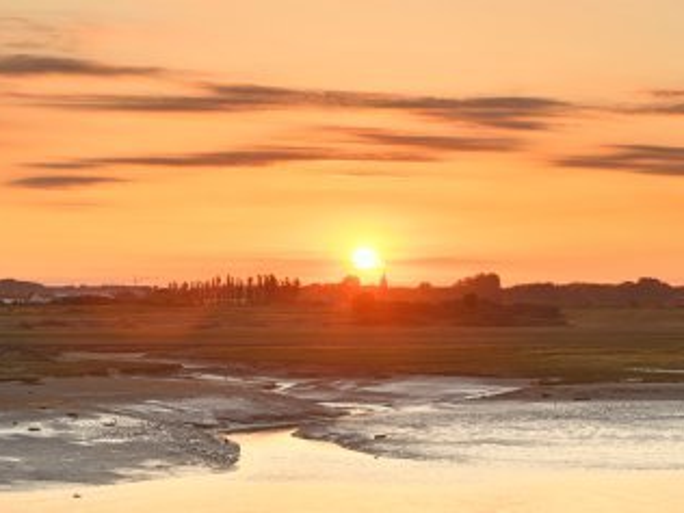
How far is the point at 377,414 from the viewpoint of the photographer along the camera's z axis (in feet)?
188

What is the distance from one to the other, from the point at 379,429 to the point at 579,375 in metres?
24.7

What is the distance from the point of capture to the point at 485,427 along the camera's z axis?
52.6 m

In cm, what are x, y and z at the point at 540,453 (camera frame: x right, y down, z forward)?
(428, 427, 4515)

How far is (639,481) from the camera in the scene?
38.9 m

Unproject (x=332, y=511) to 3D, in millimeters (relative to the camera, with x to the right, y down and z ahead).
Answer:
(-154, 4106, 33727)

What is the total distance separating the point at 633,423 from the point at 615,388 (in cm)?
1429

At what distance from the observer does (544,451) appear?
45704mm

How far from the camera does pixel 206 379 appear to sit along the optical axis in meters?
71.9

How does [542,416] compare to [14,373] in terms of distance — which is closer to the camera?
[542,416]

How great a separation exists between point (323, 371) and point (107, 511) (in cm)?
4488

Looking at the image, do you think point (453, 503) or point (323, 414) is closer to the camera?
point (453, 503)

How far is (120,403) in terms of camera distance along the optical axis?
185ft

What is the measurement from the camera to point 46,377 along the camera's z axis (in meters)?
67.7

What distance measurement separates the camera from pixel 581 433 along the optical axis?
50.5 meters

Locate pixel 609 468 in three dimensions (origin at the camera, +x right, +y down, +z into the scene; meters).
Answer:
(5.35, 4.25, 41.66)

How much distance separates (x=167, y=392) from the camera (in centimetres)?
6100

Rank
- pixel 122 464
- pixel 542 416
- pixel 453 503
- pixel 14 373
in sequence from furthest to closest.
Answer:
1. pixel 14 373
2. pixel 542 416
3. pixel 122 464
4. pixel 453 503

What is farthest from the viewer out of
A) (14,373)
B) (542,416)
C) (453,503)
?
(14,373)

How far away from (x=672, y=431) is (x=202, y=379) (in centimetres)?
2417

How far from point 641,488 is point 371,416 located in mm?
19364

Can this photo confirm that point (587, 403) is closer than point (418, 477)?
No

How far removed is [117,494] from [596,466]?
34.7ft
